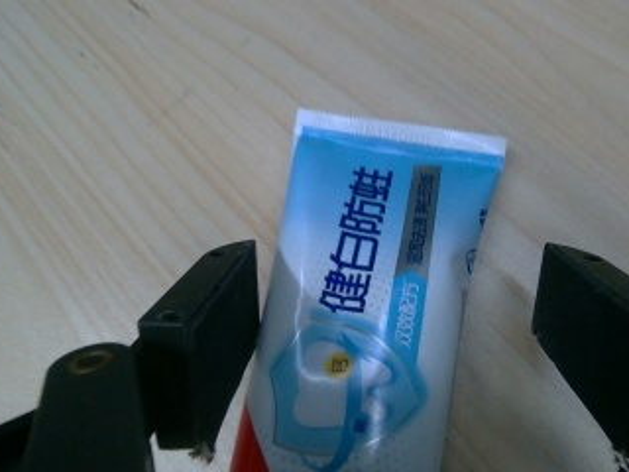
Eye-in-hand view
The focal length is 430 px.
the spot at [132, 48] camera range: 16.0 cm
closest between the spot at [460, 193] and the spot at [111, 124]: the spot at [460, 193]
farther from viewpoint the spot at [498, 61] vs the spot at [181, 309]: the spot at [498, 61]
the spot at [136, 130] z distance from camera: 14.9 cm
